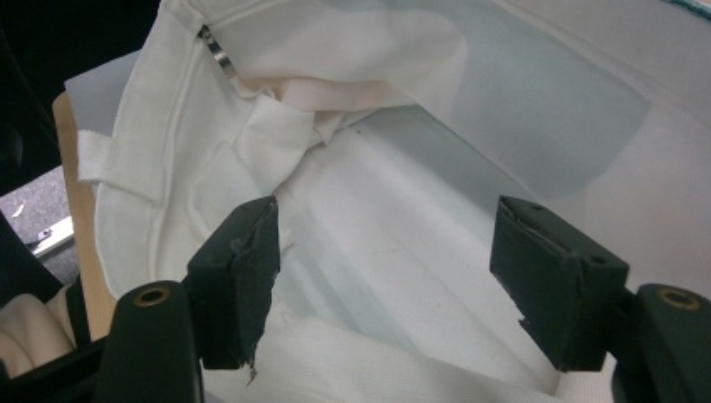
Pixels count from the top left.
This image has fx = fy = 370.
A string stretched from the surface at (243, 116) to the surface at (653, 19) would measure 230 mm.
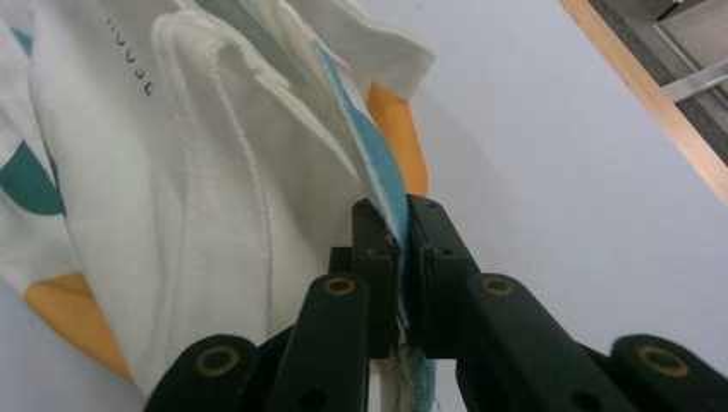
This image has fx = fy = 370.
A string stretched from the surface at (656, 42) to the surface at (30, 253) would measure 1771 mm.
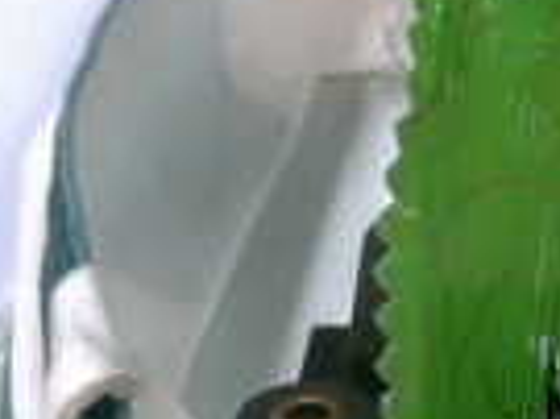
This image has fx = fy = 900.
A string stretched from the surface at (300, 321) to the surface at (553, 338) would measure 210 mm.
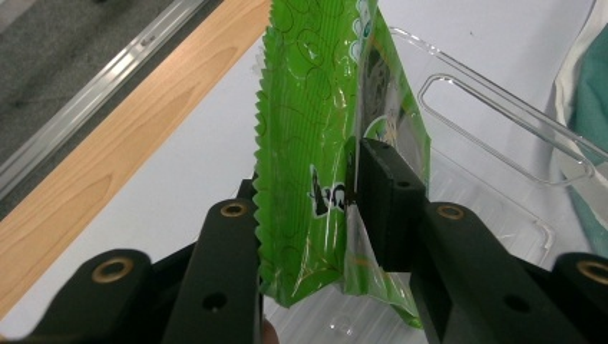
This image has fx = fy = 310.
A string stretched from the surface at (250, 238) to the surface at (211, 290) would measure 16 mm.
